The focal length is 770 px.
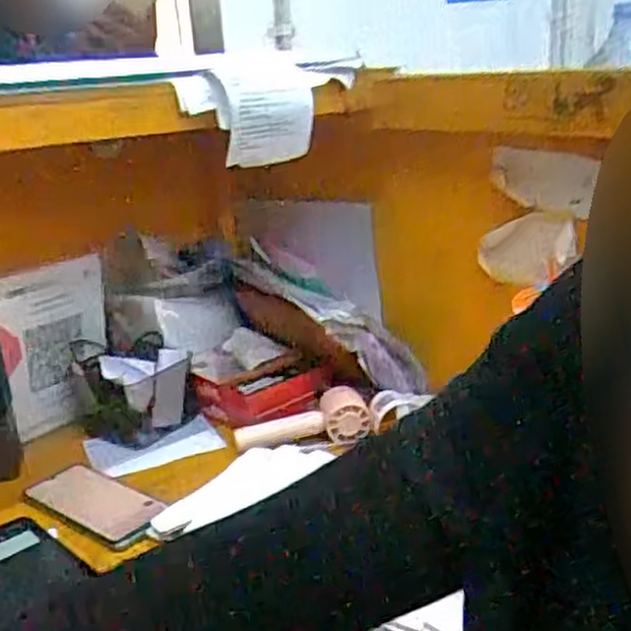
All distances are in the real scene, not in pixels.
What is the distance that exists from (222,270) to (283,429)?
24.6 cm

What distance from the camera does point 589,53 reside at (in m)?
1.820

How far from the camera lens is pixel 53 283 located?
893 mm

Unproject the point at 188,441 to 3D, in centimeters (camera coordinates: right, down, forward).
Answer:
(-14.9, 14.8, 90.0)

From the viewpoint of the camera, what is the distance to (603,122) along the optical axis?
2.207 feet

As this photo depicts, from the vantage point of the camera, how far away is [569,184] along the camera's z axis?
722 millimetres

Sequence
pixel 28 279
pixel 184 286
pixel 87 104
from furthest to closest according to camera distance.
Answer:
1. pixel 184 286
2. pixel 28 279
3. pixel 87 104

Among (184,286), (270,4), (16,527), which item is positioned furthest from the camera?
(270,4)

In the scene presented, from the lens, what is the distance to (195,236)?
999 mm

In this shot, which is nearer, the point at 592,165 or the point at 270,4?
the point at 592,165

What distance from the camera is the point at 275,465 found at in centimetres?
81.1

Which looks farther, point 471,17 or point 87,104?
point 471,17

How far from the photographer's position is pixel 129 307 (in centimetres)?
96.4

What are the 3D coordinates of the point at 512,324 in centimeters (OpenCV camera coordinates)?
(7.7, 0.4, 30.1)

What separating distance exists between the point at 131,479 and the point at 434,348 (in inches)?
14.99

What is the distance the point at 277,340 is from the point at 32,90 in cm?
44.4

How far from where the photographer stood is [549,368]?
0.305 metres

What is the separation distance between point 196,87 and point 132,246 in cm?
31.4

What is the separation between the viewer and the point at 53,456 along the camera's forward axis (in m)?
0.866

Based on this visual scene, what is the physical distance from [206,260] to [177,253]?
0.132ft

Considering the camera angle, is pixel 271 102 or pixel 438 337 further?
pixel 438 337

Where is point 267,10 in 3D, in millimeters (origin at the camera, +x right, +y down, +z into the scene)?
(-93, -588, 1533)
